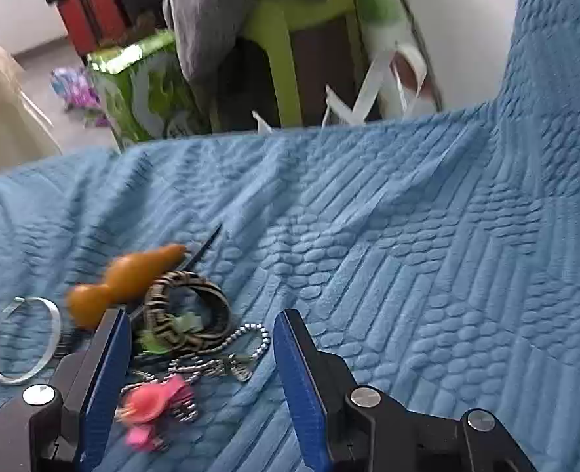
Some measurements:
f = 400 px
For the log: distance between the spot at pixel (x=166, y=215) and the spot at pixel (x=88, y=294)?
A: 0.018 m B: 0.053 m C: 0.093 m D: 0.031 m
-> C
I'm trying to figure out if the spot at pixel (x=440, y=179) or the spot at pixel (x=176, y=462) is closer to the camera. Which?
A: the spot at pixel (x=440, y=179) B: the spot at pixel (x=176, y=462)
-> B
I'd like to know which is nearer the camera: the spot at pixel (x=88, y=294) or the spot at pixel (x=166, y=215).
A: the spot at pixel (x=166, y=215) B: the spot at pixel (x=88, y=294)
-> B
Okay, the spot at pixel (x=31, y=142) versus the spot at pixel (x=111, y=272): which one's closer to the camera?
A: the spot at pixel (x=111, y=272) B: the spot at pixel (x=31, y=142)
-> A
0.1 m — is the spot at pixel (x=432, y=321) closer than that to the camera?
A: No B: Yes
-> A
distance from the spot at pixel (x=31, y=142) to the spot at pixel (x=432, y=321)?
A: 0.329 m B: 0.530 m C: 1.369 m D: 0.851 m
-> D
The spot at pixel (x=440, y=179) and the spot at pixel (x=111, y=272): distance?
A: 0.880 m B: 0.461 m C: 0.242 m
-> C
